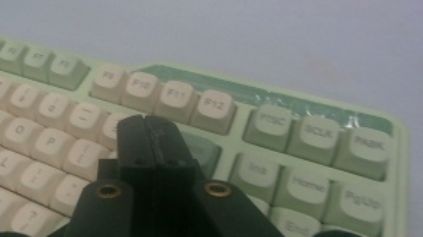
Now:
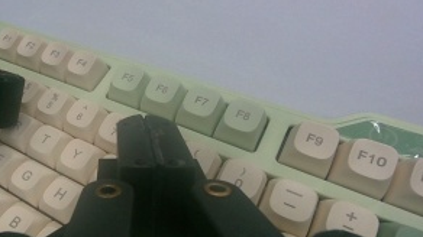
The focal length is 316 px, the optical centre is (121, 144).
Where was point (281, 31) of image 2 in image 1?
[139, 15]
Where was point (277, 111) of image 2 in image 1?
[97, 63]
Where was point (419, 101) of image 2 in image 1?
[223, 60]
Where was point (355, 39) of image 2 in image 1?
[191, 19]
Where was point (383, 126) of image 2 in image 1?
[164, 67]
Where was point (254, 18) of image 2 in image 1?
[121, 6]
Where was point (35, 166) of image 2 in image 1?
out of view
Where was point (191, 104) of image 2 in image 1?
[30, 59]
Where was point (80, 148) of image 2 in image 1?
out of view
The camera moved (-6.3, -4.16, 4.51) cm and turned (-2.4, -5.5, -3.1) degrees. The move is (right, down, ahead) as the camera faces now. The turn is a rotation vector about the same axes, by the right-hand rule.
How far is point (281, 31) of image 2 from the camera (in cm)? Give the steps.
Match in image 1: (139, 15)
Lens distortion: small
Without the rotation = (139, 15) rotated by (2.4, 5.5, 3.1) degrees = (178, 0)
Disparity in x = 178 - 281 = -103 px
Pixels from centre = 178 - 121 = 57 px
Depth = (focal length * move right - pixels from centre * move ahead) / disparity = (316 * (-6.3) - 57 * 4.51) / (-103) = (-1990.8 - 257.07) / (-103) = -2247.87 / (-103) = 21.8 cm
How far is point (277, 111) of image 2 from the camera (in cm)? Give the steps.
Match in image 1: (97, 63)
Lens distortion: small
Without the rotation = (97, 63) rotated by (2.4, 5.5, 3.1) degrees = (132, 49)
Disparity in x = 132 - 277 = -145 px
Pixels from centre = 132 - 121 = 11 px
Depth = (focal length * move right - pixels from centre * move ahead) / disparity = (316 * (-6.3) - 11 * 4.51) / (-145) = (-1990.8 - 49.61) / (-145) = -2040.41 / (-145) = 14.1 cm
